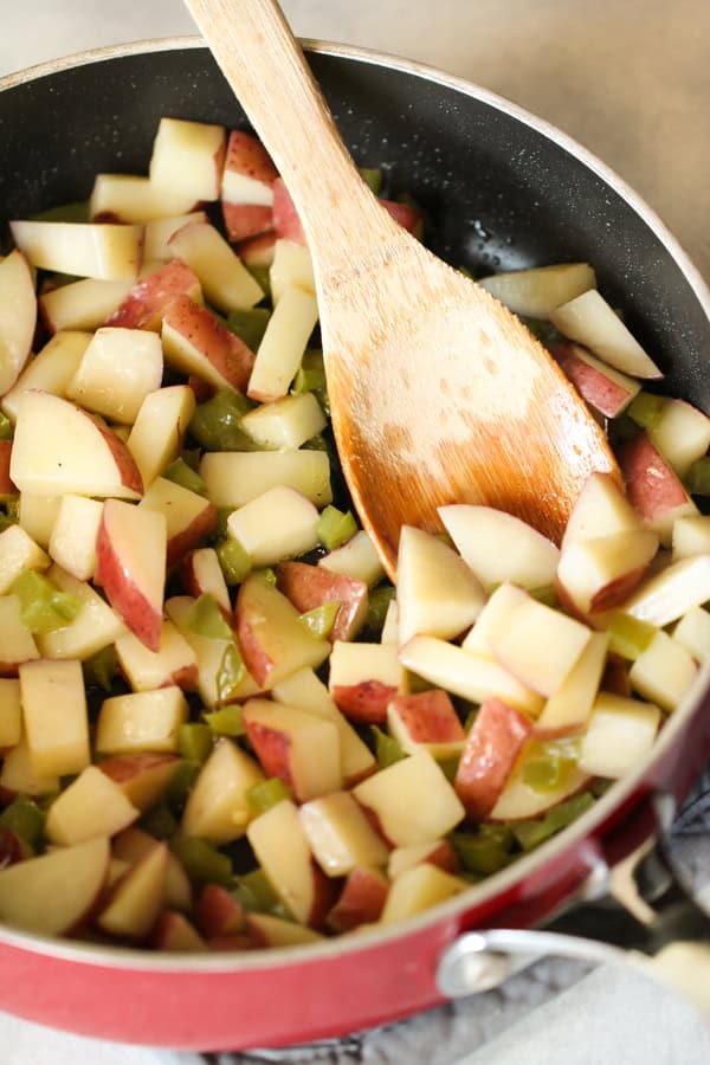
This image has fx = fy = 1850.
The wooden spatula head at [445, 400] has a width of 5.4 centimeters.
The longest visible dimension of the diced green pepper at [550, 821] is 1.8 centimeters.
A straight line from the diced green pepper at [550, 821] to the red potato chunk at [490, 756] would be 1.8 centimeters long.
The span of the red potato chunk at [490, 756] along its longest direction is 2.5 centimeters.
